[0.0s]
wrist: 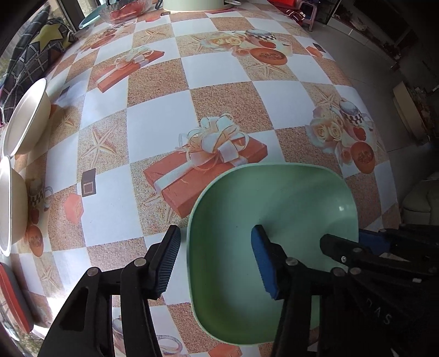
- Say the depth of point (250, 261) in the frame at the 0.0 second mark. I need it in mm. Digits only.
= 114
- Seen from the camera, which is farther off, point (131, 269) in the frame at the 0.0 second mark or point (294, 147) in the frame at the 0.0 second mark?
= point (294, 147) in the frame at the 0.0 second mark
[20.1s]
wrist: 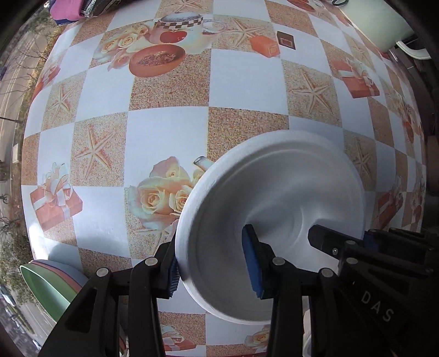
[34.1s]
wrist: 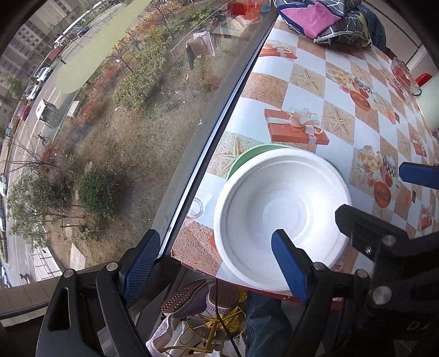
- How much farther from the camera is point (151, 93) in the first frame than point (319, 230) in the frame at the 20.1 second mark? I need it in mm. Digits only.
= 33
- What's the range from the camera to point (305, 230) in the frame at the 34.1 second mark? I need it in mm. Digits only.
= 165
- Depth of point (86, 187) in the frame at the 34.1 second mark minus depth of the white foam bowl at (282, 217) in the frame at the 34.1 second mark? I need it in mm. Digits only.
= 426
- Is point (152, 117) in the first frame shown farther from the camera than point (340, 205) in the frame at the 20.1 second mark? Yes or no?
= Yes
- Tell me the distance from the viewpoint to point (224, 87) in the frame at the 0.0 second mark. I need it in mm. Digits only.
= 145
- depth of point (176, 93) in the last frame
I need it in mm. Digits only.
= 610
